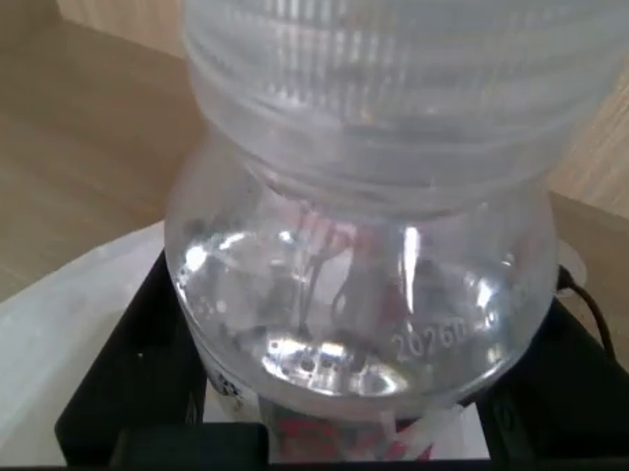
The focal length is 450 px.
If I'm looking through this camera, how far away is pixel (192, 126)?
38.7cm
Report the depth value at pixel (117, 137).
37.3cm
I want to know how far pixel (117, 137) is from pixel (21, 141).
8.0cm
